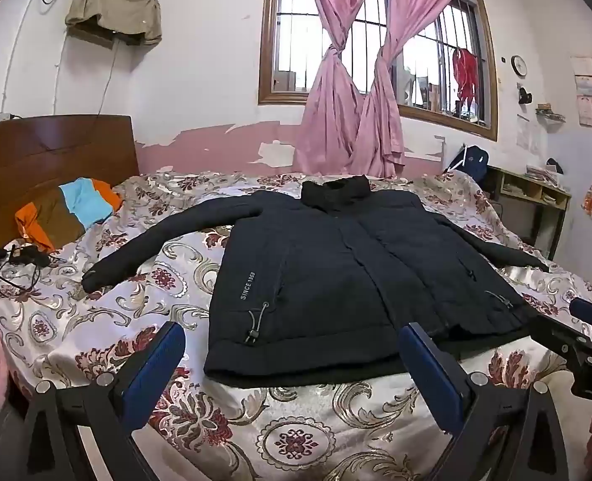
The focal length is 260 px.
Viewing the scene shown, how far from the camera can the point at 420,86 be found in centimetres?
139.4

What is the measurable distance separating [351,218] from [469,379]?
629 millimetres

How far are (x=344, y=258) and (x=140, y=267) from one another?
376 mm

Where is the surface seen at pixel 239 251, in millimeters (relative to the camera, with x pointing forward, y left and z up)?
(391, 88, -17)

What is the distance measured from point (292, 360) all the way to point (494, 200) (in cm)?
162.7

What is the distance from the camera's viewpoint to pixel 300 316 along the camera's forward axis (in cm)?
28.6

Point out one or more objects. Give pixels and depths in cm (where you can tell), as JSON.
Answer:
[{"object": "headboard", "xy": [45, 157]}, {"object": "floral bedspread", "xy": [296, 441], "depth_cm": 19.2}]

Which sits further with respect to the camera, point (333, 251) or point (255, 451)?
point (333, 251)

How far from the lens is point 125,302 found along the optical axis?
0.974ft

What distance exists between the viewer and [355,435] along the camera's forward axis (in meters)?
0.19

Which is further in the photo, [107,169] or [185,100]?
[185,100]

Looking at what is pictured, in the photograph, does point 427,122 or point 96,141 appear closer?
point 96,141

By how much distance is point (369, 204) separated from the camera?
754mm

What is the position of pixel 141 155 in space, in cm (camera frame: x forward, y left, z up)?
(151.3, 108.6, 61.4)

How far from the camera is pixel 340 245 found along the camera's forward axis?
47.5cm

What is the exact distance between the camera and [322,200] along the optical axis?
2.530 ft

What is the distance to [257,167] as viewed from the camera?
1563mm

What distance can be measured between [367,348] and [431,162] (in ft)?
5.49
